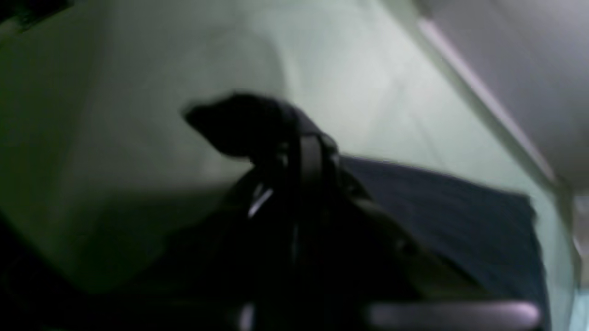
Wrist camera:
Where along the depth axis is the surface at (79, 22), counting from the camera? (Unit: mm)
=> 238 mm or so.
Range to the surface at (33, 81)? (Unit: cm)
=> The camera is 20.4 cm from the surface at (33, 81).
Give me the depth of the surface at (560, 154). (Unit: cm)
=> Approximately 62.6 cm.
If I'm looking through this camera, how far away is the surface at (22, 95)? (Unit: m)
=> Around 0.197 m.
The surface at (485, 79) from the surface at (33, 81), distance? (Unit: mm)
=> My estimate is 811 mm.
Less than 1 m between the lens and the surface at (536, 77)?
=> Yes
